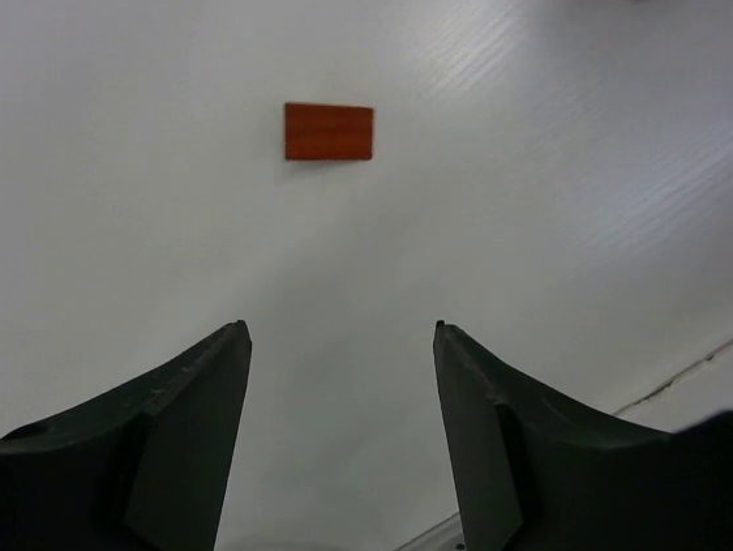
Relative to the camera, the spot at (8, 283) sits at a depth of 35 cm.
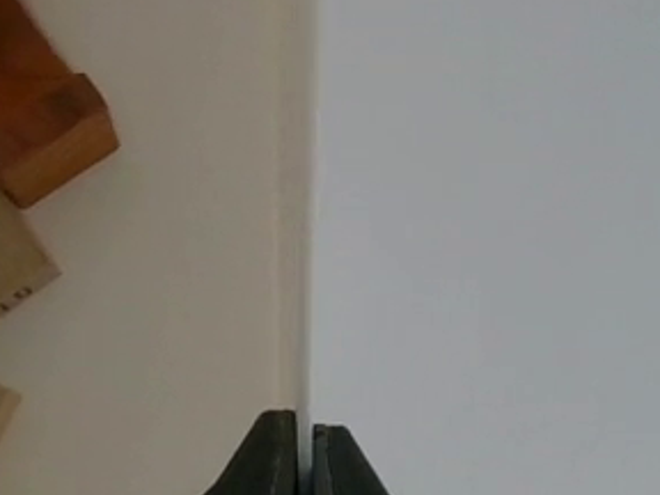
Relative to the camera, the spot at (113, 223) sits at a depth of 25 cm.
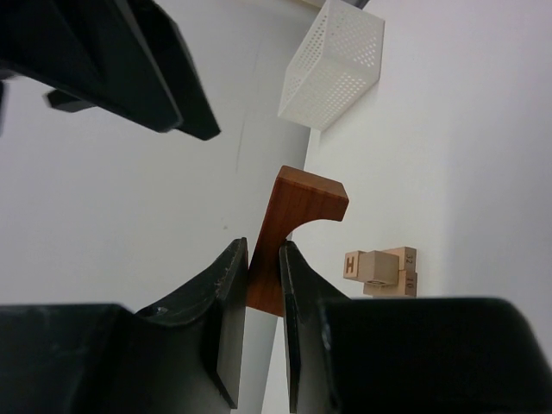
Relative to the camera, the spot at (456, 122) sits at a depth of 34 cm.
